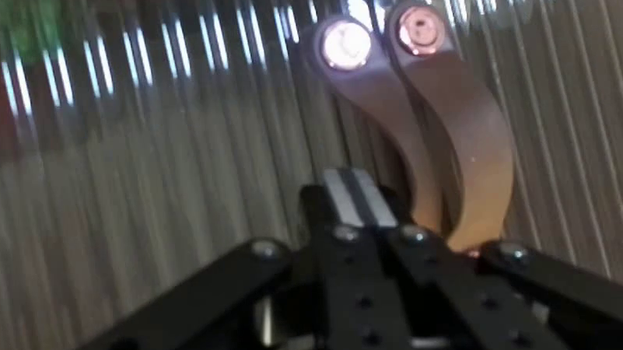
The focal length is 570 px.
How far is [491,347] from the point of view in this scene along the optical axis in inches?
3.66

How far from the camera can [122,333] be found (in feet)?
0.313

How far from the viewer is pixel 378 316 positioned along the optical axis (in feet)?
0.321

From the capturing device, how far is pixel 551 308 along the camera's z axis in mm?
119

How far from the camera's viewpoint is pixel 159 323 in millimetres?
98

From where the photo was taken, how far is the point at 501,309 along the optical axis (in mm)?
102

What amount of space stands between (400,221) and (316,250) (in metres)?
0.028

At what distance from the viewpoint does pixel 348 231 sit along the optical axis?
5.17 inches

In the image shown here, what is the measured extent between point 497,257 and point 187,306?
6.5 centimetres

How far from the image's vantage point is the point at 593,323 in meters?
0.115

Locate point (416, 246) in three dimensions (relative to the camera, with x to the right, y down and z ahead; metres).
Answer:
(0.022, 0.015, 0.129)

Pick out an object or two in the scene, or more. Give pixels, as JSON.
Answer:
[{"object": "handles", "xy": [489, 151]}]

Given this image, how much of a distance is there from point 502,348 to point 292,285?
4.5 centimetres

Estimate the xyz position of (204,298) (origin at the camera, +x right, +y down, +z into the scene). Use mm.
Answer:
(-20, 23, 106)

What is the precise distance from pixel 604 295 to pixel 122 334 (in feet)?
0.290
